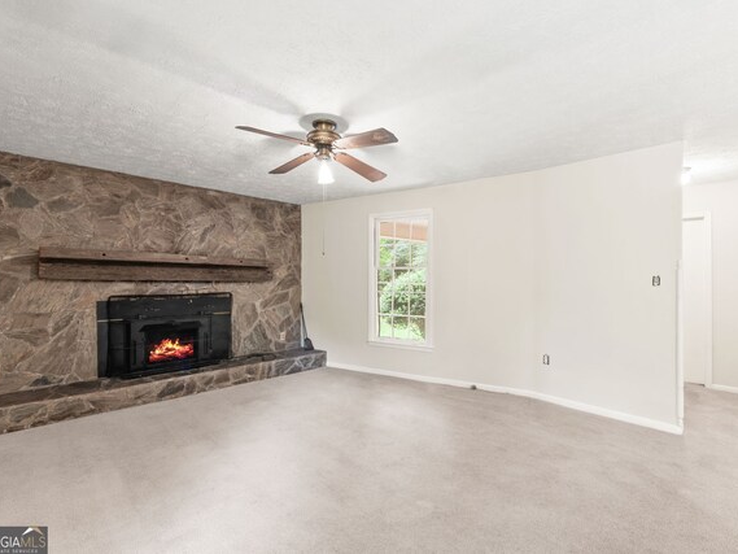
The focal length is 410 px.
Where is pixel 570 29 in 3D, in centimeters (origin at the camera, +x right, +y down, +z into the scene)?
(93, -115, 187)

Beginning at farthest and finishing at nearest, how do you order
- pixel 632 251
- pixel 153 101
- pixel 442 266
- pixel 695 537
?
pixel 442 266 → pixel 632 251 → pixel 153 101 → pixel 695 537

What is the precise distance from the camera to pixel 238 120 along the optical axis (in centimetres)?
300

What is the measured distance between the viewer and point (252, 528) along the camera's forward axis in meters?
2.12

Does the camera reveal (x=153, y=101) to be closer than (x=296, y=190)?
Yes

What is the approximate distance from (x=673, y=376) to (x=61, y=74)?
194 inches

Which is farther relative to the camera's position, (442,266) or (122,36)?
(442,266)

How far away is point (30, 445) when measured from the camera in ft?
10.5

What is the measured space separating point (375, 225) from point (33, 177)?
373cm

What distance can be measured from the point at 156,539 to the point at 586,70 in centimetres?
332

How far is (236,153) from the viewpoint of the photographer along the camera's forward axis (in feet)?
12.5

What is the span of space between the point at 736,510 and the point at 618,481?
1.88 ft

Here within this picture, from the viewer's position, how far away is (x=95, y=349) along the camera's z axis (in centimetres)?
439

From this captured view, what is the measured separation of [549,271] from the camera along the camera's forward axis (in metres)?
4.26

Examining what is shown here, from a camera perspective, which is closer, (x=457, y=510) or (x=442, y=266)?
(x=457, y=510)

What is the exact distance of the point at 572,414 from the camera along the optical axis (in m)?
3.84

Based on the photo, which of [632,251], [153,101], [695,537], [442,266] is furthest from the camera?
[442,266]

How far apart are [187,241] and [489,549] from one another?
4.59 metres

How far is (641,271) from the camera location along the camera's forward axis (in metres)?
3.61

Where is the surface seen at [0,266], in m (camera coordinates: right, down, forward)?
(-3.40, -0.10, 3.88)

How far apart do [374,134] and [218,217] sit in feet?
11.7

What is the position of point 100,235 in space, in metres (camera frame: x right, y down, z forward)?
(-2.86, -0.44, 4.45)

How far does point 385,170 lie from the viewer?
4.40 m
